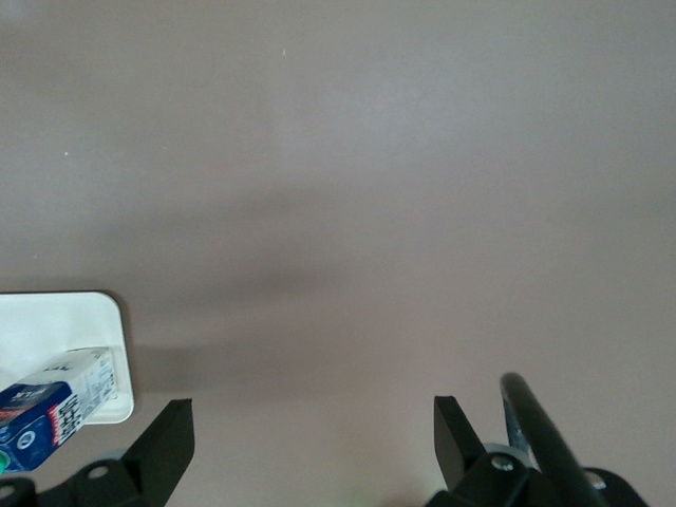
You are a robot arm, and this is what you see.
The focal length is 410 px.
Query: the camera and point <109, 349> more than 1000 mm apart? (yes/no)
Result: no
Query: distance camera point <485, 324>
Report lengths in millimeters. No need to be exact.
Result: It's about 626 mm away.
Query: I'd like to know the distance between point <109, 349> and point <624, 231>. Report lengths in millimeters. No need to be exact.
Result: approx 792 mm
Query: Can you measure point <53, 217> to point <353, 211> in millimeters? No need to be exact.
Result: It's about 427 mm.
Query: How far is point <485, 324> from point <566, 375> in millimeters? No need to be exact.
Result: Approximately 166 mm.
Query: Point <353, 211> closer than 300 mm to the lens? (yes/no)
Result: no
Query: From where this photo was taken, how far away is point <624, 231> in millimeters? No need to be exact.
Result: The depth is 593 mm.
